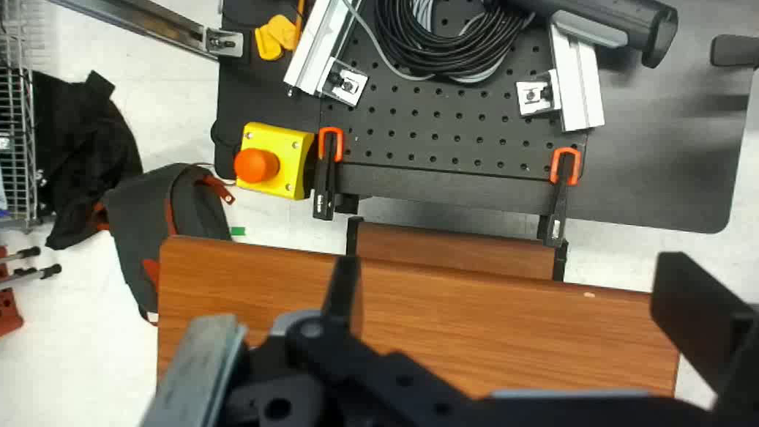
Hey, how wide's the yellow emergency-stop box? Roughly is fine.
7 cm
